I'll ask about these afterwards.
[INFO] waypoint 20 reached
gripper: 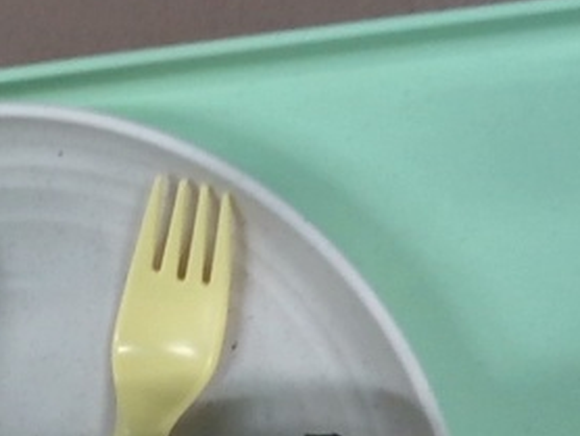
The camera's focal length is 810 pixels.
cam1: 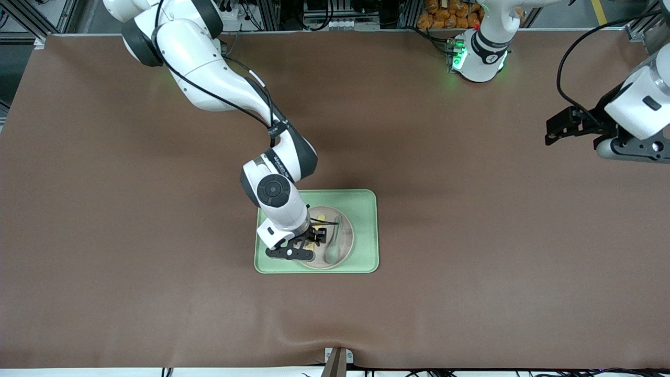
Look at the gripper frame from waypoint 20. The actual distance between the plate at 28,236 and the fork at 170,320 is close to 43 mm.
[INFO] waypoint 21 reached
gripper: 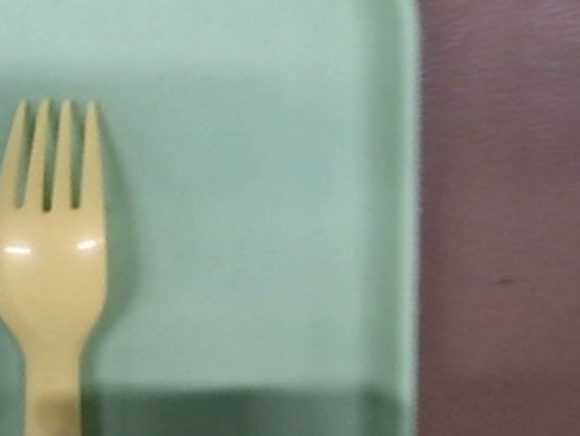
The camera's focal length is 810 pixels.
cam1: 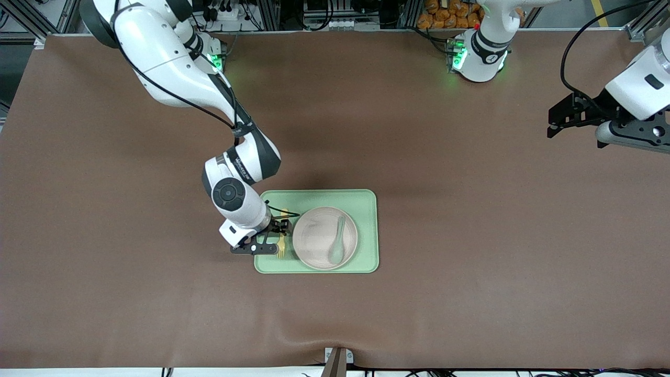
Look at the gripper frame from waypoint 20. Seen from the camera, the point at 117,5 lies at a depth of 195 mm.
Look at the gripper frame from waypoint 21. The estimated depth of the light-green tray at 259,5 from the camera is 171 mm.
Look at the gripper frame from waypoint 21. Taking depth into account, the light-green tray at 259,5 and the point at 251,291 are 62 mm apart.
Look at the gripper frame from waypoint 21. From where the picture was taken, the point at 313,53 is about 173 mm away.
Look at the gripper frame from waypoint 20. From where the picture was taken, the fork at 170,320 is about 180 mm away.
